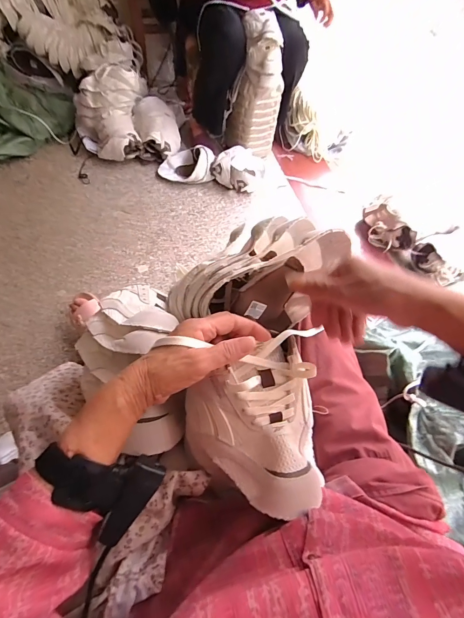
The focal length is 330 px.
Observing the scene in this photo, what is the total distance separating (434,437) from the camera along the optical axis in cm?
63.0

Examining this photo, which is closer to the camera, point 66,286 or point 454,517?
point 454,517

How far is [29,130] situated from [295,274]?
146.3cm

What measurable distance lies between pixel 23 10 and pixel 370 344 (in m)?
1.784

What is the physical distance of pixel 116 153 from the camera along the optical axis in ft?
4.171

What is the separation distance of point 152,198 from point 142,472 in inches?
44.71

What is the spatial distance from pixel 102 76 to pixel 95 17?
43.5cm

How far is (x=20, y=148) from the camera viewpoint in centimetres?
132.4

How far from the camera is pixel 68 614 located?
1.073 feet

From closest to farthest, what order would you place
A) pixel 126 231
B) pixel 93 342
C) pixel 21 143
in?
pixel 93 342 → pixel 126 231 → pixel 21 143

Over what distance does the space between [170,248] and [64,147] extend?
71.6cm

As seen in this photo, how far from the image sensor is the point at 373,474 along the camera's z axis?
0.362 m

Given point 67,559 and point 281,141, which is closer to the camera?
point 67,559

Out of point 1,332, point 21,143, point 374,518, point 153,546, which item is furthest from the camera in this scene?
point 21,143

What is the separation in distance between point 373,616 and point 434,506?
24.5 cm

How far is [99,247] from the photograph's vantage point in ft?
3.575

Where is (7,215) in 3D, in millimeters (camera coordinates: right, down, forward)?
(-776, -323, 1147)

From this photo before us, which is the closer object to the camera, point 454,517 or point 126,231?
point 454,517

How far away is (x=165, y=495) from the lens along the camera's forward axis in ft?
1.116

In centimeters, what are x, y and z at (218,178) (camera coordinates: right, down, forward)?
(-5.0, -49.5, 126.6)

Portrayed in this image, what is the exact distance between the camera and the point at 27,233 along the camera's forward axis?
43.64 inches

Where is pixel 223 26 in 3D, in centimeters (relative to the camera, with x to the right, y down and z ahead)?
(-2.9, -94.9, 112.5)

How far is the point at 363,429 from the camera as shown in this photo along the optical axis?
40.1cm
